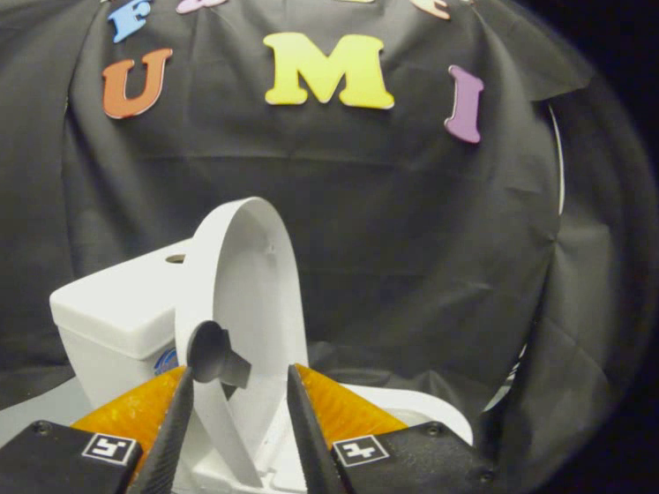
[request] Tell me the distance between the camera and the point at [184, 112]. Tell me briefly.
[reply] I'd say 0.791 metres.
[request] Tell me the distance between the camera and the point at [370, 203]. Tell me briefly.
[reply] I'd say 0.859 metres.
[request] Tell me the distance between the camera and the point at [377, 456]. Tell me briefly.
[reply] I'd say 0.067 metres.
